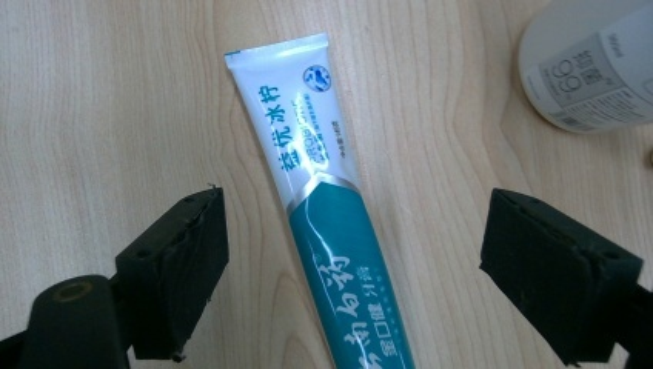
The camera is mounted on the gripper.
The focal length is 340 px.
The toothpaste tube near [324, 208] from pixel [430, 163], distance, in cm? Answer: 6.0 centimetres
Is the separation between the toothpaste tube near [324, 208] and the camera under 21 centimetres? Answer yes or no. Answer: yes
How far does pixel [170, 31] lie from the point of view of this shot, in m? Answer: 0.149 metres
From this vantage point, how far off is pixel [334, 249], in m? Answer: 0.132 metres
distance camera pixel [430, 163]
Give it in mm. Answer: 160 millimetres
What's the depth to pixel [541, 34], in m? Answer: 0.147 metres
